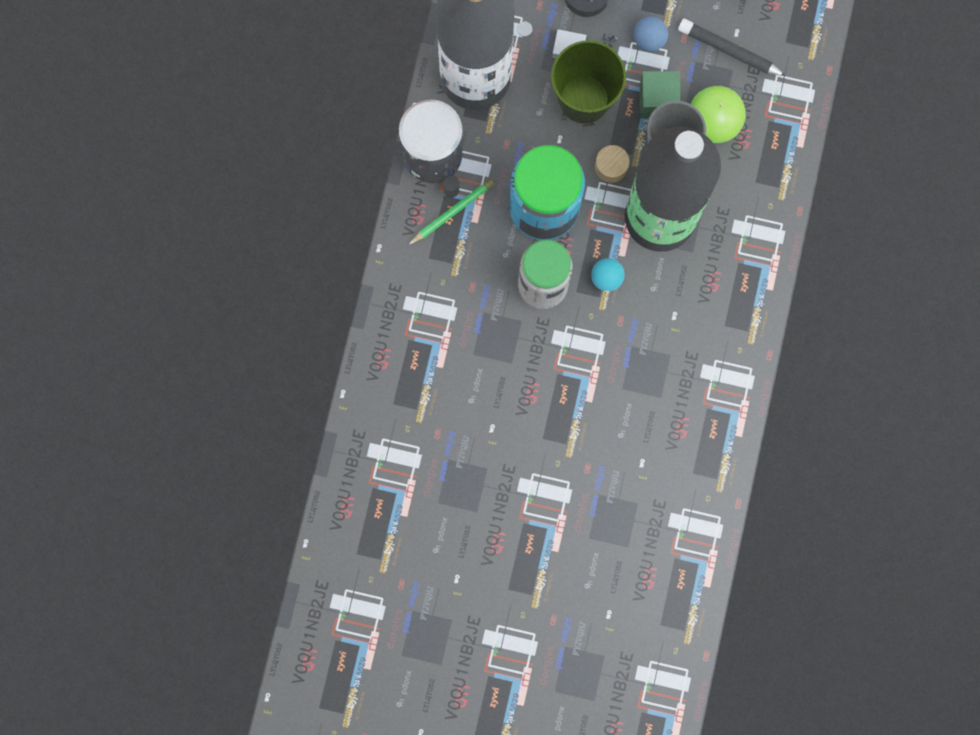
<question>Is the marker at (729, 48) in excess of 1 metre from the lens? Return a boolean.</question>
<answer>True</answer>
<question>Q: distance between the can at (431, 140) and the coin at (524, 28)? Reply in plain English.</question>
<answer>Roughly 0.24 metres in a straight line.</answer>
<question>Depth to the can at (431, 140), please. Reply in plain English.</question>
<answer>The can at (431, 140) sits about 2.17 metres away.</answer>
